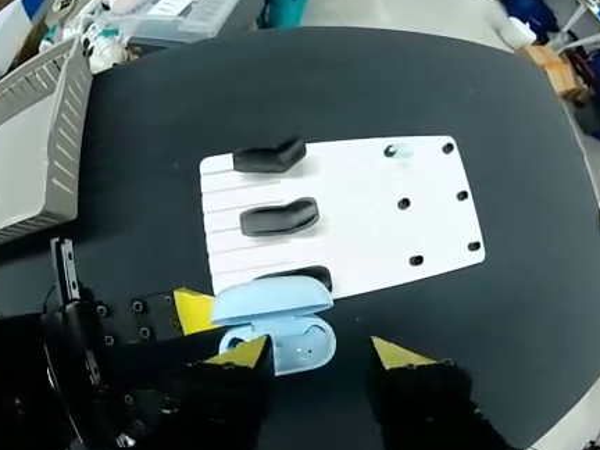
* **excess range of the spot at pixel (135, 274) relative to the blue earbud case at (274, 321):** 14.8 cm
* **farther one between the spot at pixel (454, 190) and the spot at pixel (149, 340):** the spot at pixel (454, 190)
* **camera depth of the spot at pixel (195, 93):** 31.0 cm
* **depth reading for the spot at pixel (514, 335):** 28.7 cm
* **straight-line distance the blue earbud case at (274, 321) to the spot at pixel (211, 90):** 29.5 cm
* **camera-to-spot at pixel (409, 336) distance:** 27.6 cm
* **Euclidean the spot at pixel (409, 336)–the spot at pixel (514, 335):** 16.7 cm
